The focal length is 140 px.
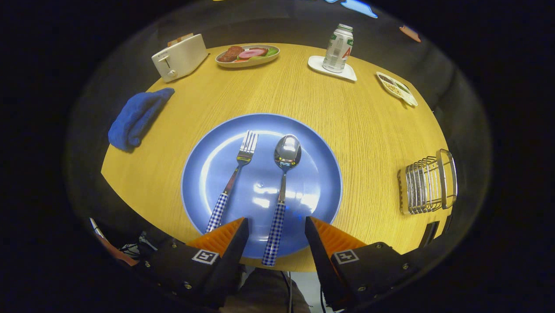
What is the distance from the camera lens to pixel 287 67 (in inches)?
12.71

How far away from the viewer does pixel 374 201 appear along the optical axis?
0.580ft

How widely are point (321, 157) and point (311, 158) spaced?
14 mm

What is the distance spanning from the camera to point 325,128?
0.23 meters

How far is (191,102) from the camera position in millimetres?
272

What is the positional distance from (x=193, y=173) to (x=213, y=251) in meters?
0.13

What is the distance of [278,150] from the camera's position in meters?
0.20

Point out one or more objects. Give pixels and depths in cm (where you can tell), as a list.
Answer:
- wire cutlery holder (428,183)
- spoon (283,174): 19.0 cm
- small divided dish (397,89)
- blue cloth (136,117)
- fork (235,176): 18.3 cm
- can (338,48)

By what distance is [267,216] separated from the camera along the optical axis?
0.17 m

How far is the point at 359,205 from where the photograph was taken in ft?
0.58

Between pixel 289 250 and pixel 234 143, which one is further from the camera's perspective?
pixel 234 143

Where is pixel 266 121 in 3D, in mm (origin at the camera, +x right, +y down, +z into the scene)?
(-16, -59, 209)

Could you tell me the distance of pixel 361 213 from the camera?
0.562ft

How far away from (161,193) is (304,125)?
0.27 m

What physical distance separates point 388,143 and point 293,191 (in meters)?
0.22

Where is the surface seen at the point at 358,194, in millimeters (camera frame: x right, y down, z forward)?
(122, 63, 184)

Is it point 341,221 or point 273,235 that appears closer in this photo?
point 273,235
